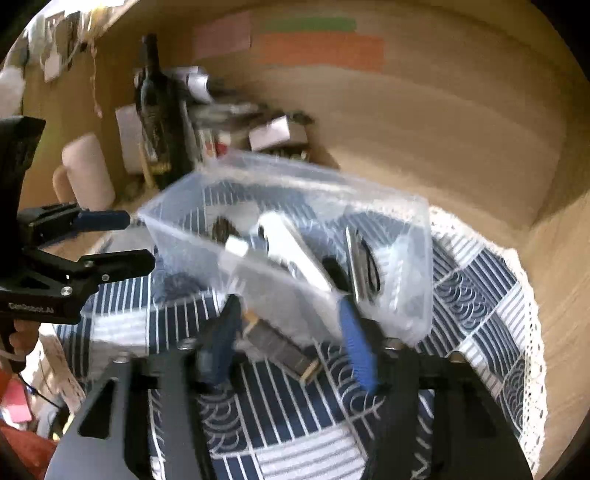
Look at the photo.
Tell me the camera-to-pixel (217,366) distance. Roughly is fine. 7 centimeters
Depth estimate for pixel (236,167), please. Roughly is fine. 30 centimeters
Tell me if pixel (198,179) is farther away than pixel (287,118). no
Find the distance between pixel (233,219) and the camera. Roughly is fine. 29 centimeters
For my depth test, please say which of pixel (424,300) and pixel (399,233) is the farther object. pixel (399,233)
